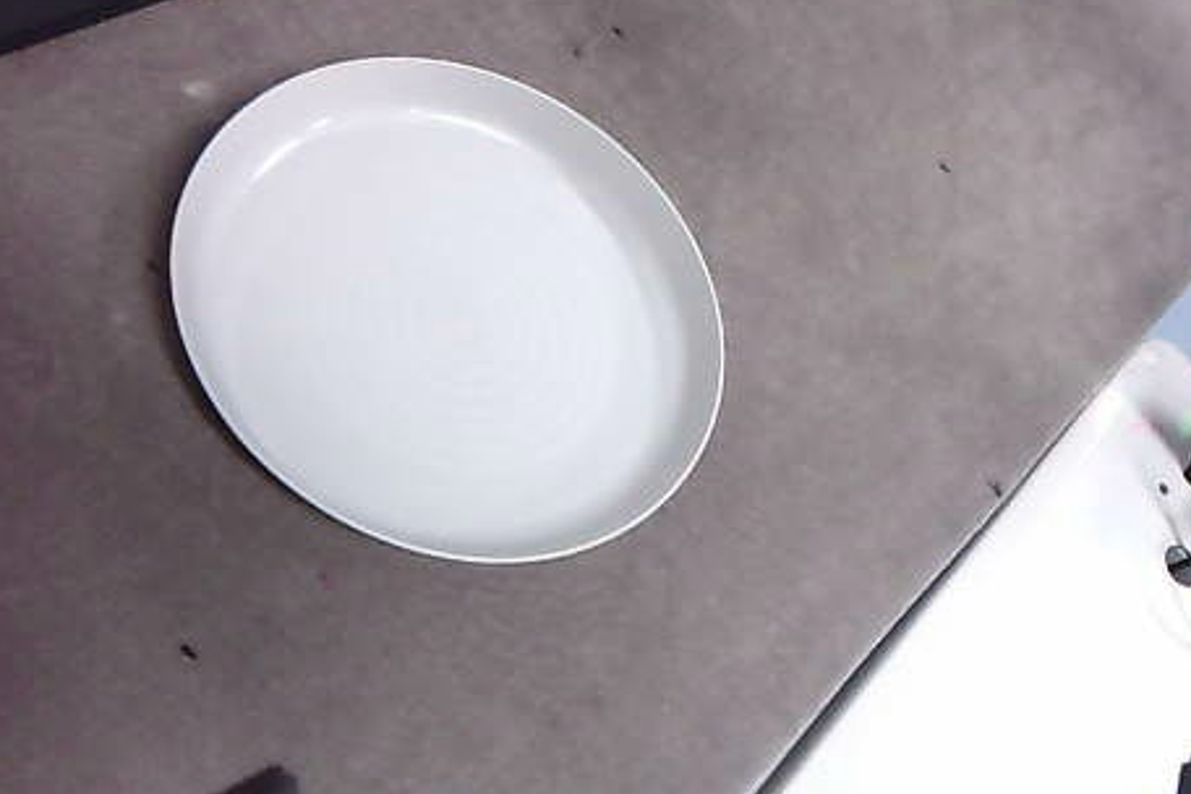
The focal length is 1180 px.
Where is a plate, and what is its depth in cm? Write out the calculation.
Position in the image: (447, 304)
Endpoints: (188, 181), (706, 440)
Size in pixels = sqrt((706 - 188)^2 + (440 - 181)^2) = 579 px
Real size ≈ 18.9 cm
Depth = focal length * real size / size in pixels = 1180 * 18.9 / 579 = 38.5 cm
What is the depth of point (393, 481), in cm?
38.4
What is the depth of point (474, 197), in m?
0.433
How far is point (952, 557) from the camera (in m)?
0.490
